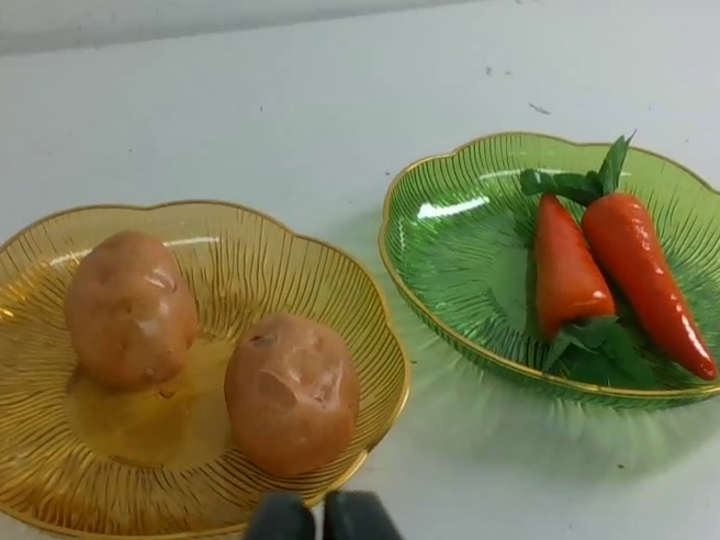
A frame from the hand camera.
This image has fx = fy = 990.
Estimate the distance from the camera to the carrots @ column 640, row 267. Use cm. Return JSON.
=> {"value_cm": 59.6}
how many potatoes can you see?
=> two
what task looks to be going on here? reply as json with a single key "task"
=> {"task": "sorting vegetables onto plates"}
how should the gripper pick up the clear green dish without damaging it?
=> gently, by the rim
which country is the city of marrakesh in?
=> marrakesh is in morocco.
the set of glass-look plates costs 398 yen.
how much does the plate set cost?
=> the plate set costs 398 yen.
